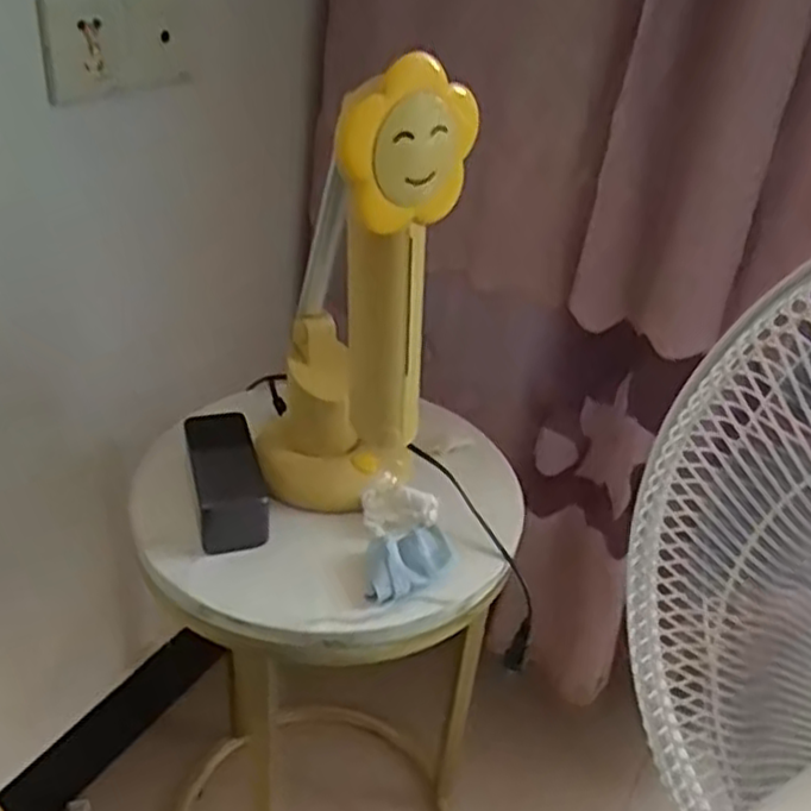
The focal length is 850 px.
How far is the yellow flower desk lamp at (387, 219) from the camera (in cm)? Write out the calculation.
Opposite edges: (426, 51), (311, 510)
Real span ≈ 35.6 cm
Span in pixels = √((426 − 311)² + (510 − 51)²) = 473 px
Distance = focal length × real span / span in pixels = 850 × 35.6 / 473 = 64.0 cm
